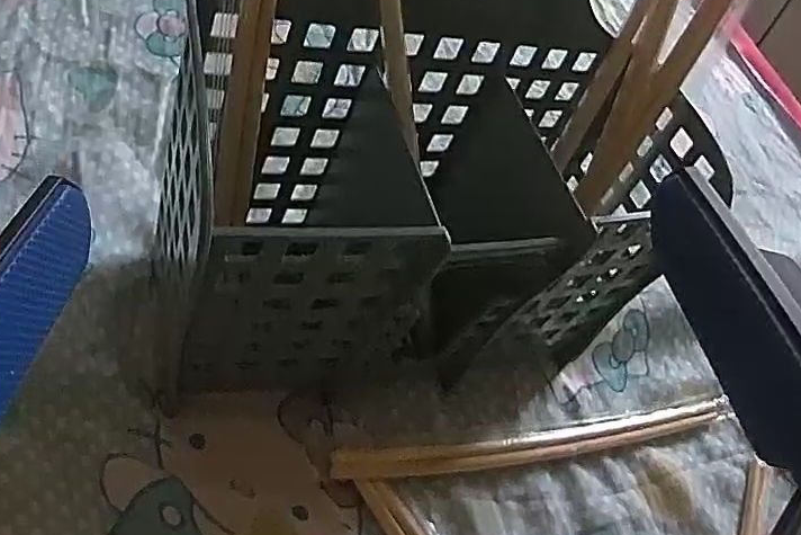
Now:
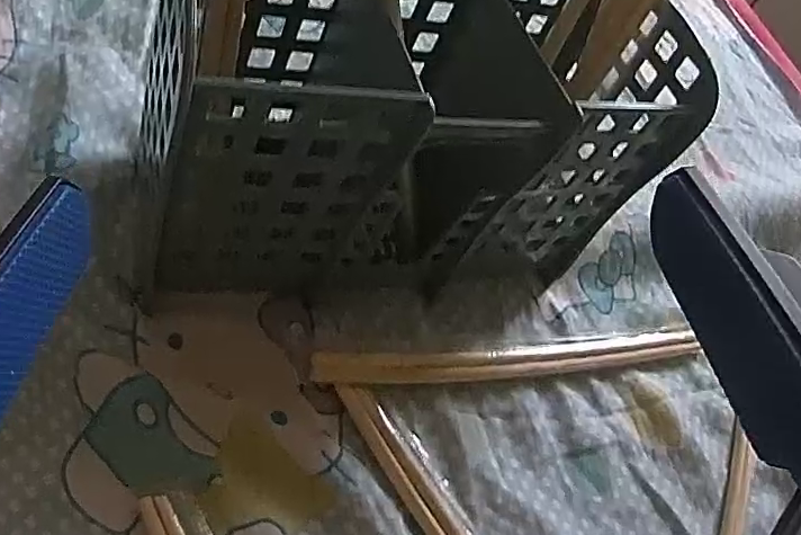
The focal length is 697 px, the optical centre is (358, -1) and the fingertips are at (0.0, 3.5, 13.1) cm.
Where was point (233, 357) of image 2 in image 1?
[254, 454]
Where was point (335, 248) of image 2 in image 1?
[353, 353]
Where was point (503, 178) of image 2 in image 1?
[519, 285]
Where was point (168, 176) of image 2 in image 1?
[188, 306]
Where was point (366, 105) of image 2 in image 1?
[383, 240]
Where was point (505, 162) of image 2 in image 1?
[521, 271]
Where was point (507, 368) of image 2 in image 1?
[522, 454]
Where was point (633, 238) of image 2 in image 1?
[647, 314]
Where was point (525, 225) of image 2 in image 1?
[541, 319]
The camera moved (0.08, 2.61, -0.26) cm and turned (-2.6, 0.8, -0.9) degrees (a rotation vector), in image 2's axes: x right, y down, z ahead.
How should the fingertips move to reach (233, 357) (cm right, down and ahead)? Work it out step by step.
Same point in image 1: (254, 454)
Lens distortion: too large to triangulate
Depth by eye ≈ 20.1 cm
Right of the camera ≈ -4.1 cm
Down from the camera ≈ 11.5 cm
From the fingertips = (right, down, depth) − fingertips = (-4.1, 11.5, 20.1) − (0.0, 3.5, 13.1) = (-4.1, 8.0, 7.0) cm
Between the fingers? no
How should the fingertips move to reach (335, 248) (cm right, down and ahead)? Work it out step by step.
Same point in image 1: (353, 353)
Lens distortion: too large to triangulate
Depth by eye ≈ 21.2 cm
Right of the camera ≈ -0.7 cm
Down from the camera ≈ 7.9 cm
From the fingertips = (right, down, depth) − fingertips = (-0.7, 7.9, 21.2) − (0.0, 3.5, 13.1) = (-0.7, 4.4, 8.1) cm
Between the fingers? no
